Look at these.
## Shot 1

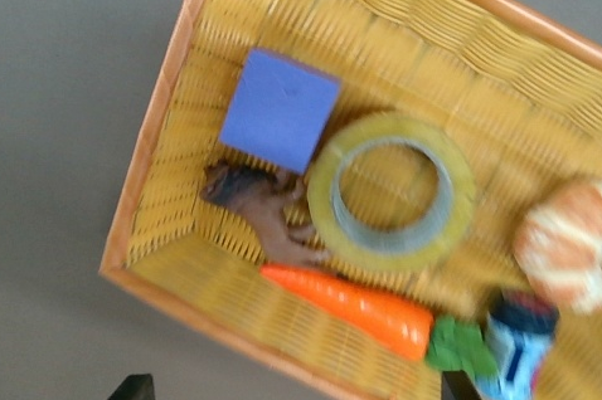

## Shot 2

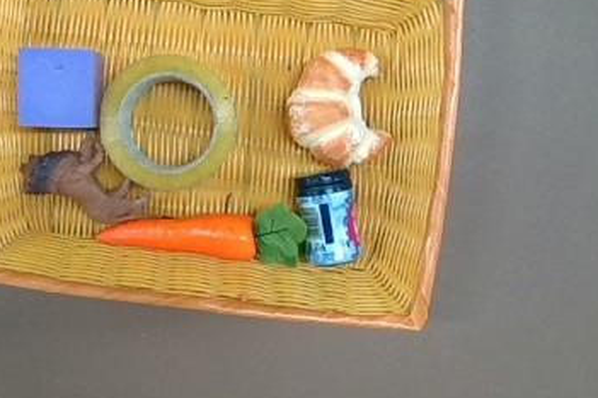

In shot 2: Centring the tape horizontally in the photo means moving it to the right.
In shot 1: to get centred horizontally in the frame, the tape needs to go left.
